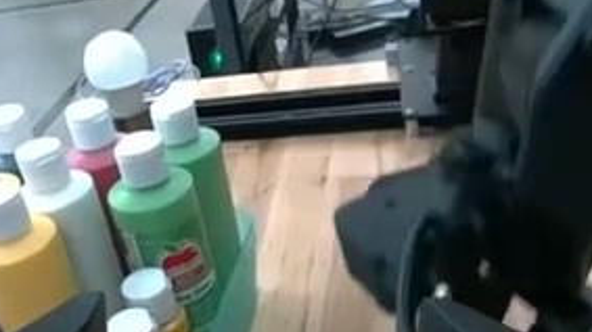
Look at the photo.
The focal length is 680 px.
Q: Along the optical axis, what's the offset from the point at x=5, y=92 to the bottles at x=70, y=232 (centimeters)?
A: -317 cm
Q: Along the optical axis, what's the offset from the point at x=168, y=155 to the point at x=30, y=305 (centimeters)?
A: -6 cm
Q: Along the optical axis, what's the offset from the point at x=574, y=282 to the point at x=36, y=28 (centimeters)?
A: 428 cm
